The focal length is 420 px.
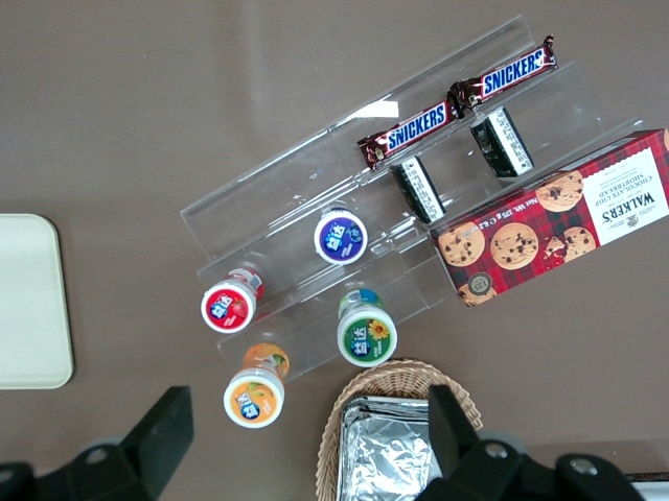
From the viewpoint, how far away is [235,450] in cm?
62.8

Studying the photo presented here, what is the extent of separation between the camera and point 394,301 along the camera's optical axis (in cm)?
50.6

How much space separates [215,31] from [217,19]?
0.60 inches

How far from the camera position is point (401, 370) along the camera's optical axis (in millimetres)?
588

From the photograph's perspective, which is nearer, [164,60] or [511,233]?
[511,233]

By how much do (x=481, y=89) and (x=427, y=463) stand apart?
1.610ft

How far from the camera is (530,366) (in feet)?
2.014

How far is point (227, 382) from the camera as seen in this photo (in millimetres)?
608

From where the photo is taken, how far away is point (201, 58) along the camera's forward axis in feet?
1.761

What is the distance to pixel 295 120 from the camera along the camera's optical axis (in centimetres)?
54.8

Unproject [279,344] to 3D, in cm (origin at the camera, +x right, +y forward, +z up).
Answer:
(-7.5, 50.7, -12.0)

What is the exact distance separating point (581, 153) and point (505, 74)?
0.193 metres

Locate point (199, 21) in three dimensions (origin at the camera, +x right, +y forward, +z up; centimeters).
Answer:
(-18.0, 52.9, 28.7)

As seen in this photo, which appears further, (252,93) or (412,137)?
(252,93)

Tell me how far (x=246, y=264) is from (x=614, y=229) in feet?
1.376

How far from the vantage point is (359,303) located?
1.347 ft

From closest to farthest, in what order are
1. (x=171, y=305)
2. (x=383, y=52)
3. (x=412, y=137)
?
(x=412, y=137) → (x=383, y=52) → (x=171, y=305)

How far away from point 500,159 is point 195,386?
52.6 cm

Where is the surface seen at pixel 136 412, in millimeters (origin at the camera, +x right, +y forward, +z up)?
(-311, 636, -253)

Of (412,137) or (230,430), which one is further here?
(230,430)

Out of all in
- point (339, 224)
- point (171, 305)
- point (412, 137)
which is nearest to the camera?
point (339, 224)

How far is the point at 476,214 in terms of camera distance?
40.9cm

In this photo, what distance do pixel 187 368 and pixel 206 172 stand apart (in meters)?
0.287
